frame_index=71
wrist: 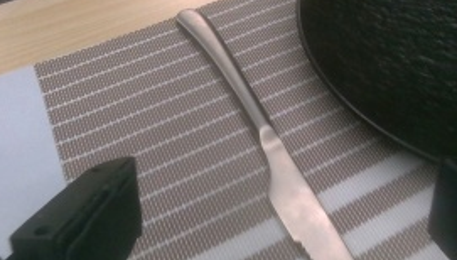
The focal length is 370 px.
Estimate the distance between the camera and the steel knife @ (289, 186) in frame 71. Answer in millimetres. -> 177
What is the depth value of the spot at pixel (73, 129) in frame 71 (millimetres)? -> 206
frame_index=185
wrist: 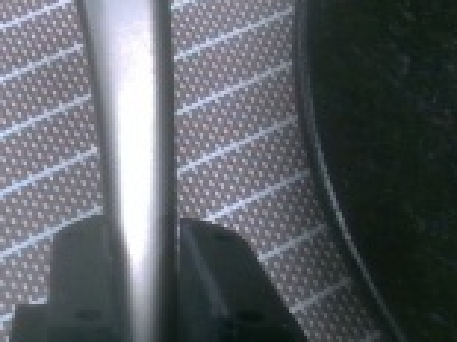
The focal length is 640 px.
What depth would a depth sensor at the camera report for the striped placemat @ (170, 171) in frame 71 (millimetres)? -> 188
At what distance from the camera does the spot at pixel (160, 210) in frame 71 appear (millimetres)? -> 177
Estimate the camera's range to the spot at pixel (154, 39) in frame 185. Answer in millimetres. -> 110
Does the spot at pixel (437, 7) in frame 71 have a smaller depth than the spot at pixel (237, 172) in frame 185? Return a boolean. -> false
